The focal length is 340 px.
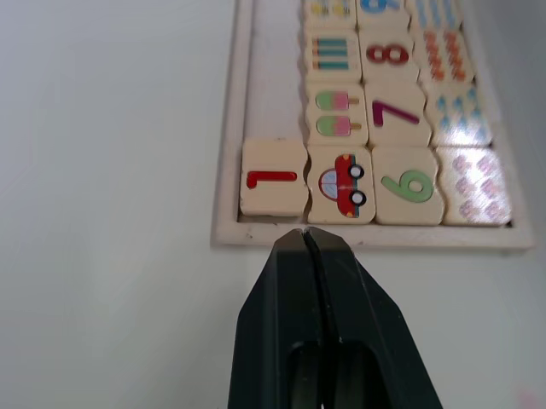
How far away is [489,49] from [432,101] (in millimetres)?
51

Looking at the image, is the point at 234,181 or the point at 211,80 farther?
the point at 211,80

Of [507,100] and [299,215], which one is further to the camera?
[507,100]

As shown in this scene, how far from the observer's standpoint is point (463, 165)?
14.4cm

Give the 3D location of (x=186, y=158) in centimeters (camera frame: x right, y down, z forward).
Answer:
(-3.9, -2.0, 14.9)

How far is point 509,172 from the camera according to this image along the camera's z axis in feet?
0.476

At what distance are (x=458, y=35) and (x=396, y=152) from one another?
0.274 ft

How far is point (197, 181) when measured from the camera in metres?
0.144

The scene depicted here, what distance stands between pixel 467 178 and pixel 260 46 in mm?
118

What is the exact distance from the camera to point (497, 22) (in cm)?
18.1

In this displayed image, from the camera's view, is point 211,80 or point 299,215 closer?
point 299,215

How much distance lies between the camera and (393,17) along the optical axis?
0.588ft

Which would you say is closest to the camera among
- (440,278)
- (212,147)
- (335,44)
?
(440,278)

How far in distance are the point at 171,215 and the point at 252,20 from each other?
0.381 feet

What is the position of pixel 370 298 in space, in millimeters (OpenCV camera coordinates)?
(20, 20, 70)

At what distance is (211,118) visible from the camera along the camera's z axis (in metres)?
0.157

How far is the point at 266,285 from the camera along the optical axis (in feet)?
0.232

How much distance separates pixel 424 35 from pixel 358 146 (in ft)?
0.261

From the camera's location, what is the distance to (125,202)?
141mm

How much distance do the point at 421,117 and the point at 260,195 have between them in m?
0.084

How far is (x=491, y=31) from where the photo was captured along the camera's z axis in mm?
178

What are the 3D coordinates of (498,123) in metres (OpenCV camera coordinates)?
(0.104, -0.037, 0.154)

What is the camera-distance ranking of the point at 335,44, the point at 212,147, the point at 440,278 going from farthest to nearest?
1. the point at 335,44
2. the point at 212,147
3. the point at 440,278
